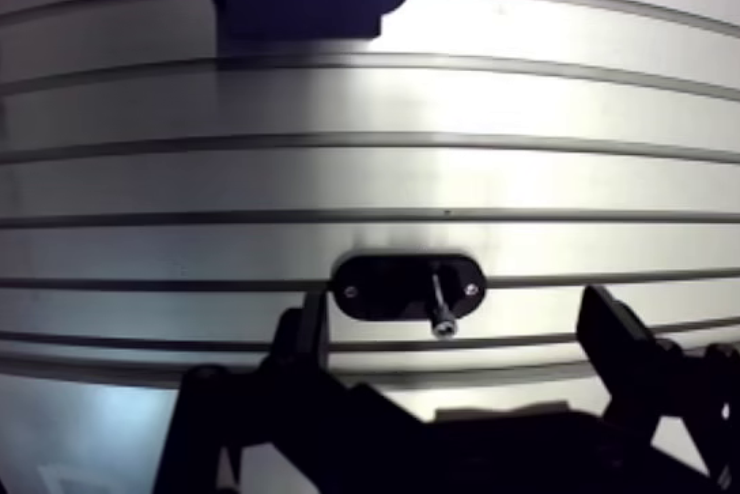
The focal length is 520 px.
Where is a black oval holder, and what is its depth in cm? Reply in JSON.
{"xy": [382, 285], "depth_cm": 34.6}
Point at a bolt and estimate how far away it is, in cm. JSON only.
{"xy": [440, 308], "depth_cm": 32.0}
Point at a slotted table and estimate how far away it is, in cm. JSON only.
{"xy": [633, 159], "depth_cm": 33.1}
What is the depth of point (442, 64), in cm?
30.9
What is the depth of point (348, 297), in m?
0.348
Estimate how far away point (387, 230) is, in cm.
34.3
